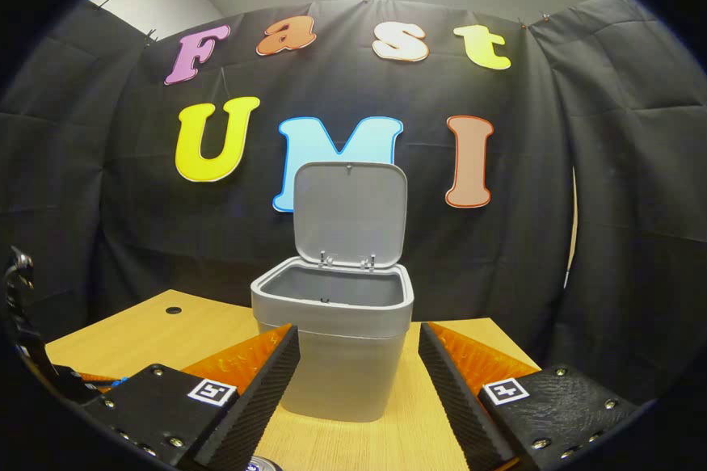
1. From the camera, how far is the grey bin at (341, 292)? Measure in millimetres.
465 millimetres
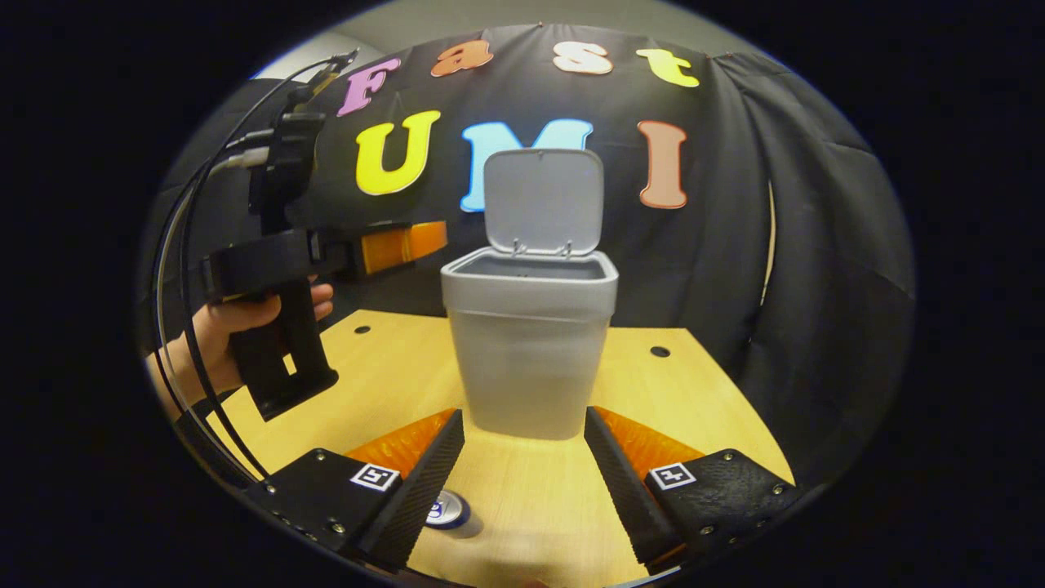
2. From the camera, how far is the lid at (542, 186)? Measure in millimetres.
381 millimetres
